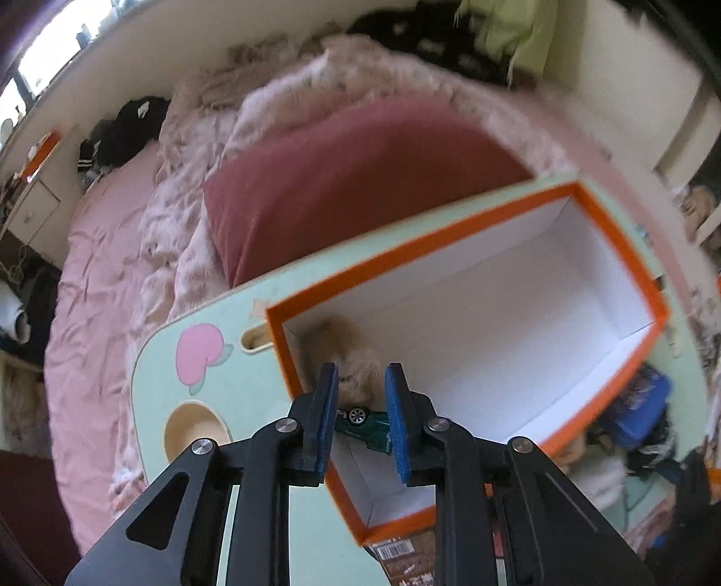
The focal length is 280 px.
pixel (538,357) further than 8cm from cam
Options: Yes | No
Yes

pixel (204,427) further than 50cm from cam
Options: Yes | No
No

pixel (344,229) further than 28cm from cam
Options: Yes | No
No

